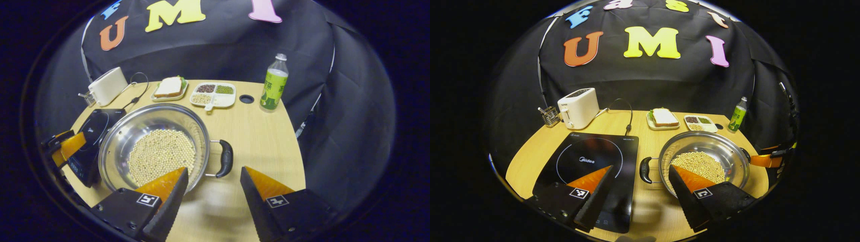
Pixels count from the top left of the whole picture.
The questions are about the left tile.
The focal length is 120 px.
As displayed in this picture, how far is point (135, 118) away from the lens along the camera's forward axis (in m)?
0.276

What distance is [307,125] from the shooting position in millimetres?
793

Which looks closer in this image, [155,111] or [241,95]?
[155,111]

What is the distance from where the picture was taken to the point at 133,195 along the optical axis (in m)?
0.059

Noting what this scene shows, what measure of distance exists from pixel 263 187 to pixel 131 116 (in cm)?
33.3

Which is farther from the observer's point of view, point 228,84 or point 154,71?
point 154,71

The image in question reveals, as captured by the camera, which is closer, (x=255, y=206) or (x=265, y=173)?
(x=255, y=206)

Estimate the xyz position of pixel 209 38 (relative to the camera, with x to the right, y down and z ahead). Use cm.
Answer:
(-2.7, -47.5, 47.9)

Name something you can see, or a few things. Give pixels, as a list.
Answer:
- cooktop (93,142)

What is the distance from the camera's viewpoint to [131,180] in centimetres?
19.5

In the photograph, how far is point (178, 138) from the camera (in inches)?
11.30

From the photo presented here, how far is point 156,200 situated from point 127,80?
0.958m

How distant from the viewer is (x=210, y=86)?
49.0cm

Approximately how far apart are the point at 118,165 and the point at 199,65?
2.093ft

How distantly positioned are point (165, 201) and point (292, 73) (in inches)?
30.29

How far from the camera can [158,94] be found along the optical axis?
425mm

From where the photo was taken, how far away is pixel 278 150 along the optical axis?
0.910ft

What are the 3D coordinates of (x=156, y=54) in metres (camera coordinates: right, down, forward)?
(-0.344, -0.444, 0.546)
